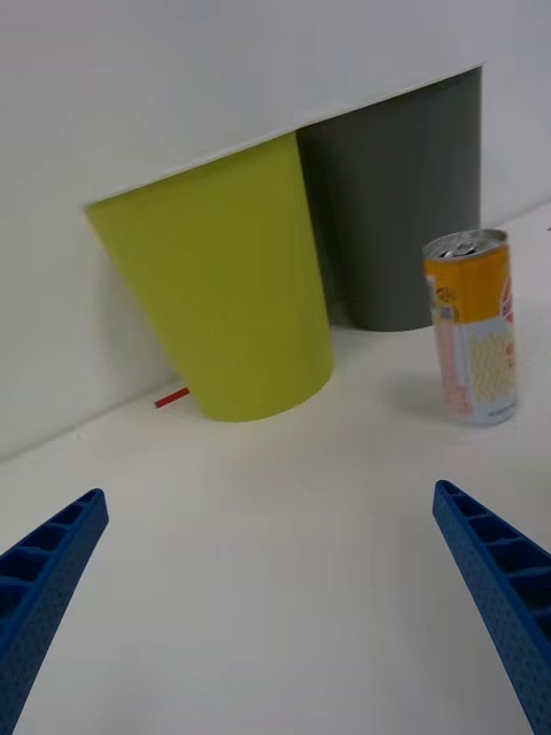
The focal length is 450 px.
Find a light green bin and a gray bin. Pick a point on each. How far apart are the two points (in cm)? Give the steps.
Light green bin: at (229, 294), depth ≈ 37.1 cm
Gray bin: at (396, 208), depth ≈ 42.7 cm
Difference across the image ≈ 17.9 cm
Depth difference = 42.7 - 37.1 = 5.6 cm
Distance = √(difference across the image² + depth difference²) = √(17.9² + 5.6²) = 18.8 cm
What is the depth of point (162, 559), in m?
0.310
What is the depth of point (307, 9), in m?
0.494
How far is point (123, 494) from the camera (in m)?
0.397
